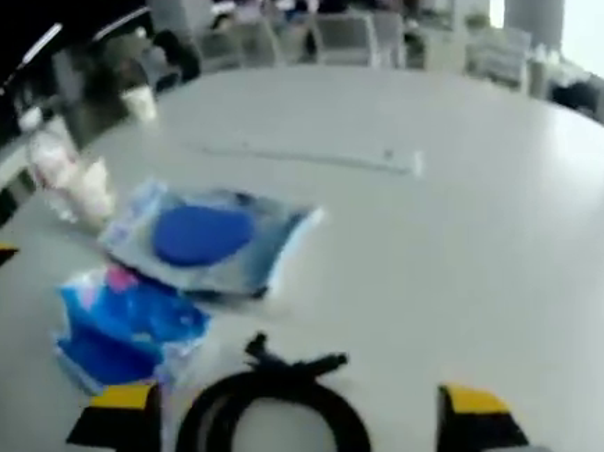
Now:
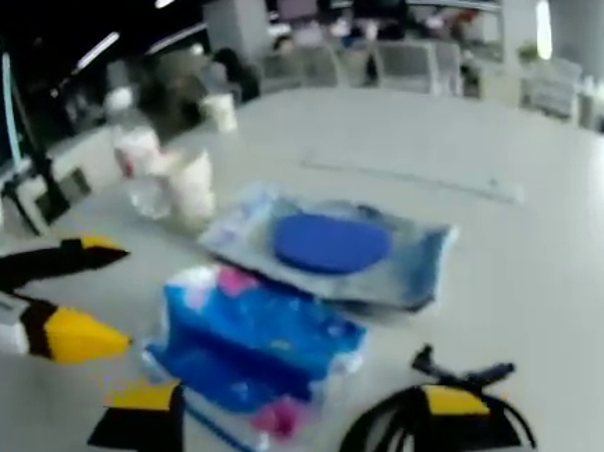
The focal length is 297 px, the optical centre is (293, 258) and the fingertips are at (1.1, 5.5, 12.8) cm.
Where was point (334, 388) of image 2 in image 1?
[174, 371]
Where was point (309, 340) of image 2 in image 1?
[168, 329]
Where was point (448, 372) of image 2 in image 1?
[280, 359]
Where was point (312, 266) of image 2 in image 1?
[179, 259]
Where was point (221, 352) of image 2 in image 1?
[104, 344]
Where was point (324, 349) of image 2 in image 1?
[175, 337]
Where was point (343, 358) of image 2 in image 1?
[175, 345]
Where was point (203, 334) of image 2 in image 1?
[91, 330]
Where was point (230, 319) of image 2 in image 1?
[112, 314]
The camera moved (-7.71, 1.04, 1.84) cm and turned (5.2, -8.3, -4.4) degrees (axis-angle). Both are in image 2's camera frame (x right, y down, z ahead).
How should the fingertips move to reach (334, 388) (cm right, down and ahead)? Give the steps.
Match in image 1: (174, 371)
Lens distortion: too large to triangulate
Depth ≈ 16.5 cm
Right of the camera ≈ 2.5 cm
Down from the camera ≈ 7.8 cm
Offset = (right, down, depth) − fingertips = (2.5, 7.8, 16.5) − (1.1, 5.5, 12.8) = (1.4, 2.3, 3.7) cm
Between the fingers? no
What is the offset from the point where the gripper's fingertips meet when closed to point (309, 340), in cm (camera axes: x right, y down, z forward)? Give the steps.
Match in image 1: (168, 329)
Lens distortion: too large to triangulate
Depth ≈ 18.1 cm
Right of the camera = (x − centre x) × depth ÷ focal length = (309 − 293) × 18.1 ÷ 297 = 1.0 cm
Down from the camera = (y − centre y) × depth ÷ focal length = (340 − 258) × 18.1 ÷ 297 = 5.0 cm
Offset = (right, down, depth) − fingertips = (1.0, 5.0, 18.1) − (1.1, 5.5, 12.8) = (-0.1, -0.5, 5.3) cm
Between the fingers? no
